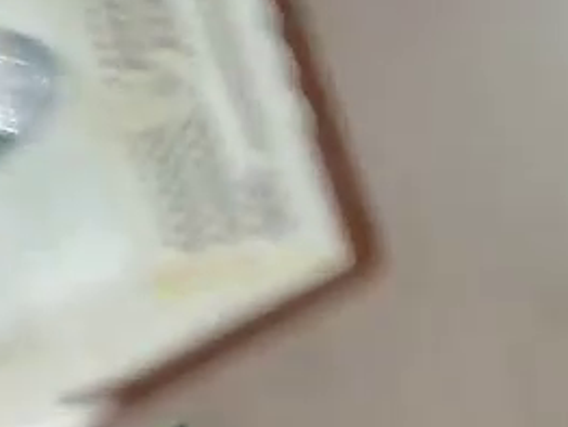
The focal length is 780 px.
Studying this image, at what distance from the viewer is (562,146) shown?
2.763 feet

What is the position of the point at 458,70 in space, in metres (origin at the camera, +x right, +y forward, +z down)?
(0.169, 0.744, -0.141)

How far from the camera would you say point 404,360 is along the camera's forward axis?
0.650m

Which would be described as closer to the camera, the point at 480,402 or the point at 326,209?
the point at 326,209

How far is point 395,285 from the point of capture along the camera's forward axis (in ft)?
2.146

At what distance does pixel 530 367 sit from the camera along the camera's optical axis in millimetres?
755

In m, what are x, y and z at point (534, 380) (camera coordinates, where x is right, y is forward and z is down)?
(0.252, 0.755, 0.172)

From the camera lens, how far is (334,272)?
1.212 ft

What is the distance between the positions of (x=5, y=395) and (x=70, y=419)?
0.191m

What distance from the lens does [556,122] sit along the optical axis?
2.756ft

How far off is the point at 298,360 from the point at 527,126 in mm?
396

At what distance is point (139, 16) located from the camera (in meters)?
0.446

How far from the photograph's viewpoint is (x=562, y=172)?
835mm

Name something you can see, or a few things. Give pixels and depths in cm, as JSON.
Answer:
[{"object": "Shopping basket", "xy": [300, 94], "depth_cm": 36.7}]

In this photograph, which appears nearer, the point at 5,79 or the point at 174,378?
the point at 174,378

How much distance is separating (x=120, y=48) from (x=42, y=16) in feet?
0.217

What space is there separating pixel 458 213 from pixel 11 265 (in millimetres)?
419

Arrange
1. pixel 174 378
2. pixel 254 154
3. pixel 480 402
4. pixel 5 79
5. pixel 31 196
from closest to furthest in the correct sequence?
pixel 174 378 → pixel 5 79 → pixel 254 154 → pixel 31 196 → pixel 480 402
